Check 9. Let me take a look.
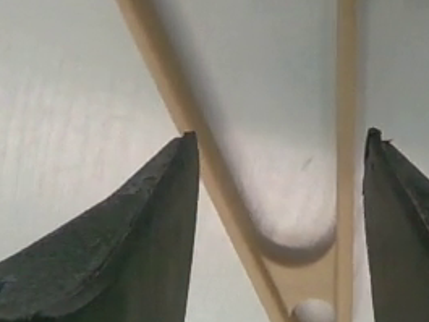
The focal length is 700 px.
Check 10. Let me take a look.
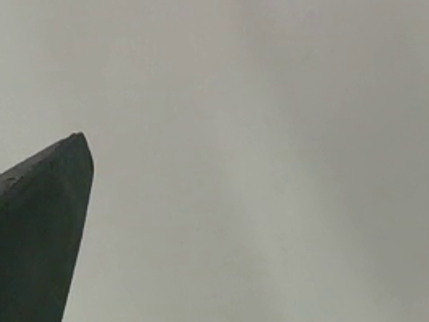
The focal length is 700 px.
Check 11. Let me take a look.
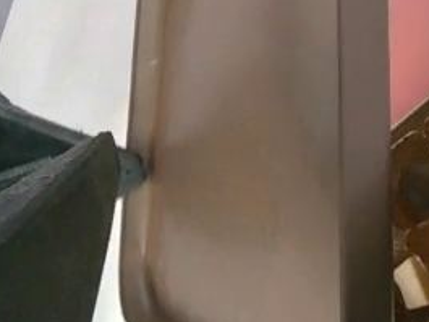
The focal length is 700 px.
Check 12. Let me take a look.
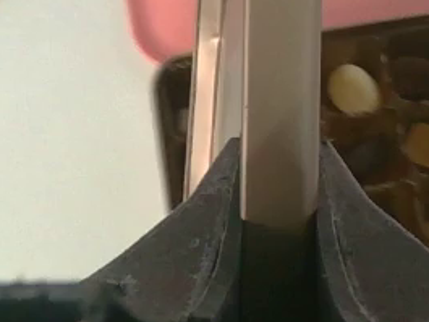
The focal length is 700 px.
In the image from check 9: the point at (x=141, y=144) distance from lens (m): 0.20
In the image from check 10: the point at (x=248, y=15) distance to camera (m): 0.49
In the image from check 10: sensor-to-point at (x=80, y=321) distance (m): 0.44
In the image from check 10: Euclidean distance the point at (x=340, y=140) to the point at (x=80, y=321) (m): 0.19
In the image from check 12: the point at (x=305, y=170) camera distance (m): 0.10
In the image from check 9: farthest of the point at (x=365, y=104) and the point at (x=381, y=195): point at (x=365, y=104)
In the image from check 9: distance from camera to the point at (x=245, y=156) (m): 0.19
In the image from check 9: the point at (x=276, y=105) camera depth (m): 0.19
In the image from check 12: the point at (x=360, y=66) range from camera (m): 0.41
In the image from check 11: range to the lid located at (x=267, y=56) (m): 0.19
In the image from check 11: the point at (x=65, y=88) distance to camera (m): 0.66
